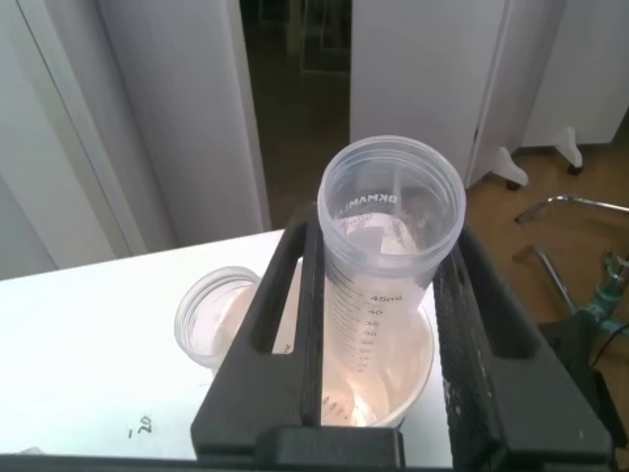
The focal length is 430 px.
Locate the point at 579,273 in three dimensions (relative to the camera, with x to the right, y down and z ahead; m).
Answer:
(0.770, 0.108, 1.178)

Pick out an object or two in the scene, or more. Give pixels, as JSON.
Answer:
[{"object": "clear graduated test tube", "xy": [392, 249]}]

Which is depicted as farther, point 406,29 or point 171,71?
point 406,29

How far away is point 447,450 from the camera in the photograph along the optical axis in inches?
7.73

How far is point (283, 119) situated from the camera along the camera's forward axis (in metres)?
2.005

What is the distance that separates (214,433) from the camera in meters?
0.067

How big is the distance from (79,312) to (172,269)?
0.198ft

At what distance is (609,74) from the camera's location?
1.413 m

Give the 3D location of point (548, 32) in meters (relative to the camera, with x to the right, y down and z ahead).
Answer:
(0.741, -0.646, 1.297)

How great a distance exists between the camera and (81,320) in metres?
0.268

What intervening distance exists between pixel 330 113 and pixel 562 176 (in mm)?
1050

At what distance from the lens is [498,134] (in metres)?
1.387

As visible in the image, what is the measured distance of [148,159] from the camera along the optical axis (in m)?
1.028

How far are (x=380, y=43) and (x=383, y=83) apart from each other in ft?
0.357

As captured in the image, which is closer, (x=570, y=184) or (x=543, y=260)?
(x=543, y=260)

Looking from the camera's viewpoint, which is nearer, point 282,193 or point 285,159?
point 282,193

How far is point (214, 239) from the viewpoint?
3.744 feet

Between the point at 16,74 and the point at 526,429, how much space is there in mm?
785
